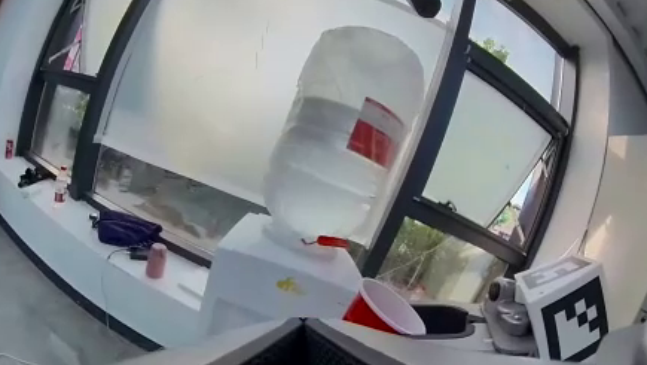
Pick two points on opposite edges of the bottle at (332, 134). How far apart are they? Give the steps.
Physical size ~ 22.3 cm
Edge pixels: (288, 118), (397, 157)
Size in the image = sqrt((397 - 288)**2 + (157 - 118)**2) = 116 px
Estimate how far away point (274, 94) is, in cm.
97.4
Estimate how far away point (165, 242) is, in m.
1.045
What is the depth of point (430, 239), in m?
1.195
